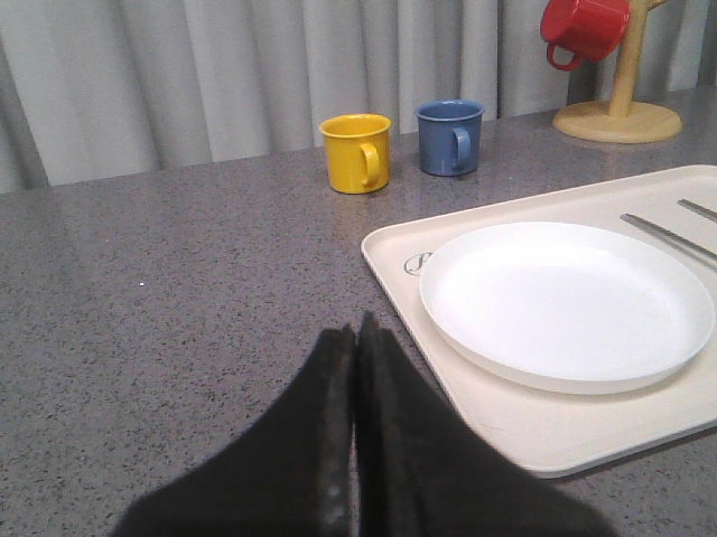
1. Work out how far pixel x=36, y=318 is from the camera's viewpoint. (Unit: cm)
43.0 cm
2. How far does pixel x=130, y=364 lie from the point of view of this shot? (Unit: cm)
37.3 cm
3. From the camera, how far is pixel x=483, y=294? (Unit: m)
0.410 m
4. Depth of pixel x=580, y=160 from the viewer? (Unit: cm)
64.5 cm
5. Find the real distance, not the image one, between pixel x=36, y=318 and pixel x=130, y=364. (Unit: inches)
4.5 in
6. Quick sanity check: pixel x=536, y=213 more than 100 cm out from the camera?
No
